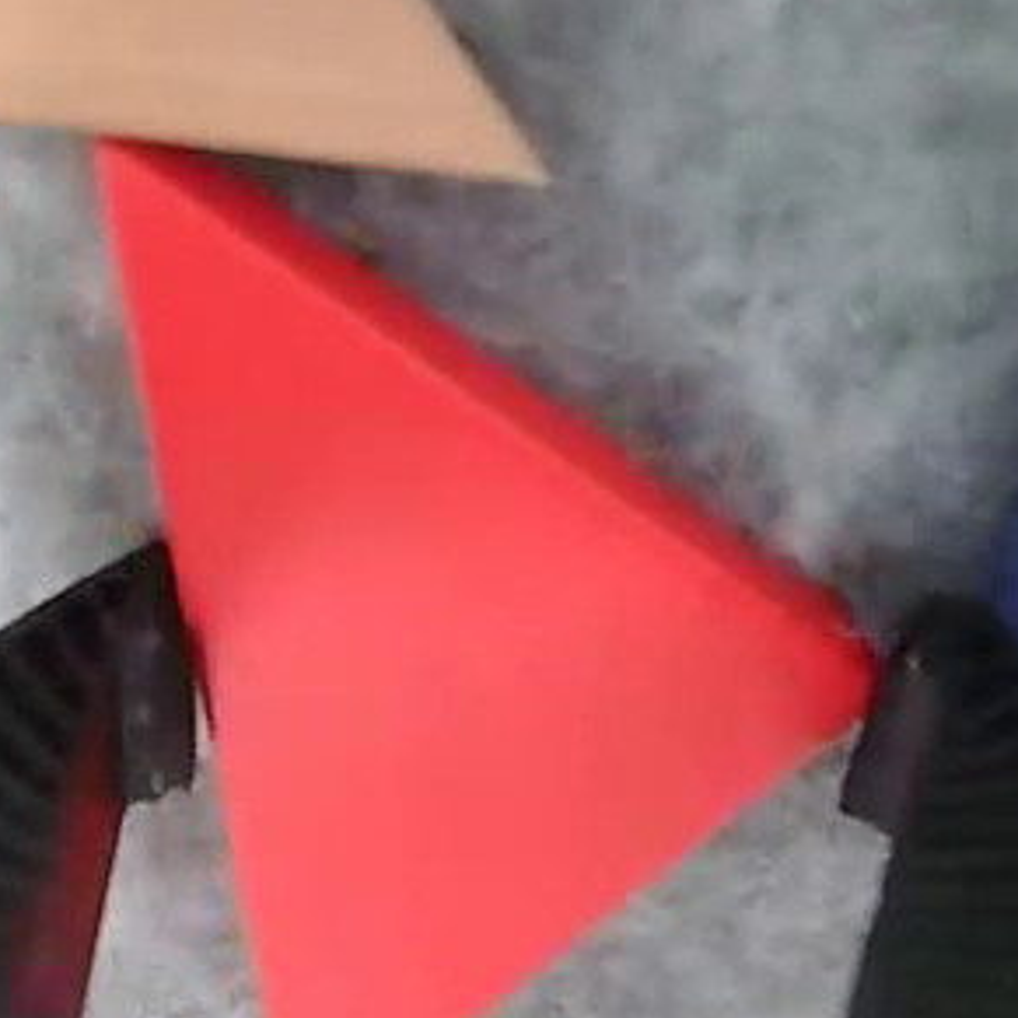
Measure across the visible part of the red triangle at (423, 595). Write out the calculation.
Actual size ≈ 3.8 cm
Opposite edges: (200, 640), (732, 535)
Apparent size = sqrt((732 - 200)^2 + (640 - 535)^2) = 542 px
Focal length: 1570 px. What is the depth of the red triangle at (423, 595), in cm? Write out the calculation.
Distance = focal length * actual size / apparent size = 1570 * 3.8 / 542 = 11.0 cm
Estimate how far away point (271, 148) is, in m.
0.091
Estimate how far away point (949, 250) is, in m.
0.101
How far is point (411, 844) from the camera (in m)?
0.117
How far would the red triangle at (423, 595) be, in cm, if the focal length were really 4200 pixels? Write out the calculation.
Distance = focal length * actual size / apparent size = 4200 * 3.8 / 542 = 29.4 cm
